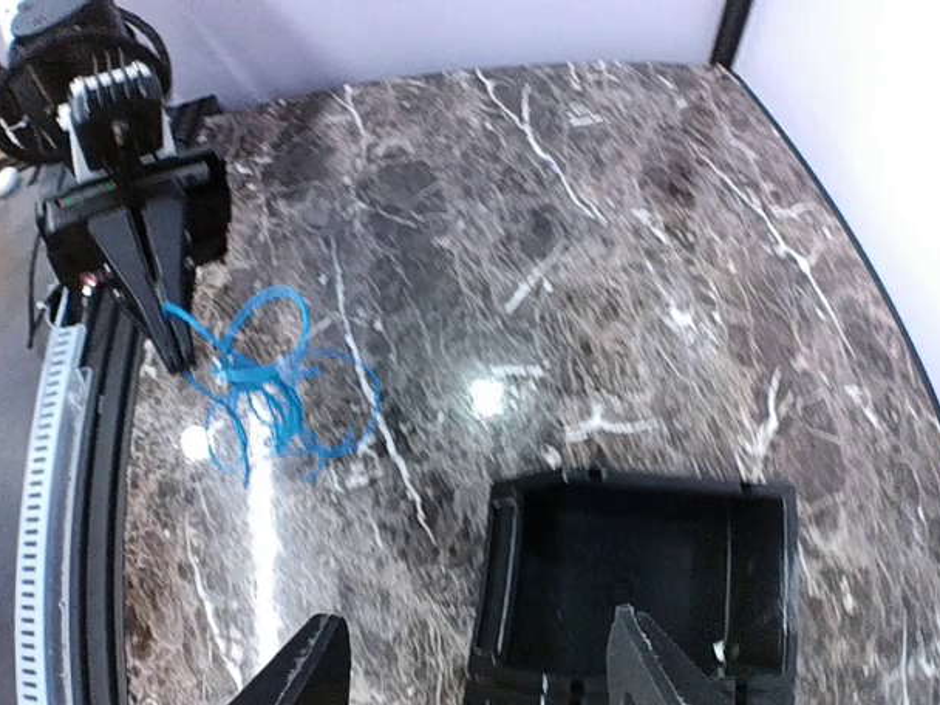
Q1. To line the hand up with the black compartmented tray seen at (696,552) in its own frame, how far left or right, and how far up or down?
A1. Right: 147 millimeters / down: 162 millimeters.

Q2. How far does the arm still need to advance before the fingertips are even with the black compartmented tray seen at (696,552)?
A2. 178 millimeters.

